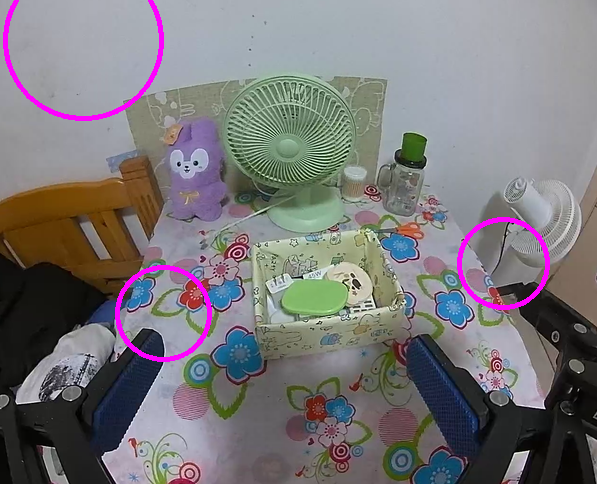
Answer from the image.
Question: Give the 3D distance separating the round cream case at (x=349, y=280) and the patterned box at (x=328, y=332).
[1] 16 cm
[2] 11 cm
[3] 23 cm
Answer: [2]

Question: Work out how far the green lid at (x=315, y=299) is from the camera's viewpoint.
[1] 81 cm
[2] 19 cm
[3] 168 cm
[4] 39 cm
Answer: [4]

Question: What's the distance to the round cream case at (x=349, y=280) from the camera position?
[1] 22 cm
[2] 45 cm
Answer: [2]

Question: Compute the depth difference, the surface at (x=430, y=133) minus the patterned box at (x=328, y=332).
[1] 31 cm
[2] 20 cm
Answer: [1]

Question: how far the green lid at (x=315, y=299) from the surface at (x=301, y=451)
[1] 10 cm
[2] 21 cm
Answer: [2]

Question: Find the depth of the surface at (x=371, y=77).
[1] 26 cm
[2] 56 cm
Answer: [2]

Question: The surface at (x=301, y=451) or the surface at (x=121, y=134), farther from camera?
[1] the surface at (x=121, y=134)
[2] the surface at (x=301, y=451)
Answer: [1]

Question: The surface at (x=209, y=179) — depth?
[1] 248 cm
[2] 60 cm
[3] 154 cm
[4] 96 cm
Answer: [2]

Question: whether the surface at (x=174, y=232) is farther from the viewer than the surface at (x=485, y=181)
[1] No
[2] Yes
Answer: [1]

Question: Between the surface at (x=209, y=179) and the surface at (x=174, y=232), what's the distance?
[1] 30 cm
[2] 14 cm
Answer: [2]

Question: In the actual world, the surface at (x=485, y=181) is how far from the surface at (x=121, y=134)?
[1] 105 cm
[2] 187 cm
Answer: [1]

